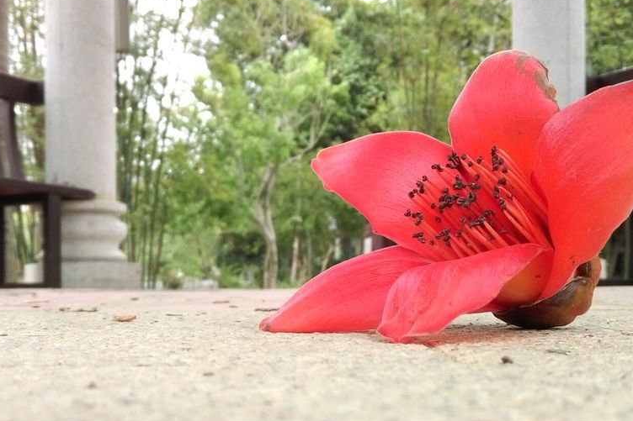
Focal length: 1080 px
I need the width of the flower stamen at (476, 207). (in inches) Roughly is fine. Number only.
1
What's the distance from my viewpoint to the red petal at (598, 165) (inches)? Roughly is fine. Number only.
11
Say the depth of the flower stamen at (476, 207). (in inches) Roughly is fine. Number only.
12
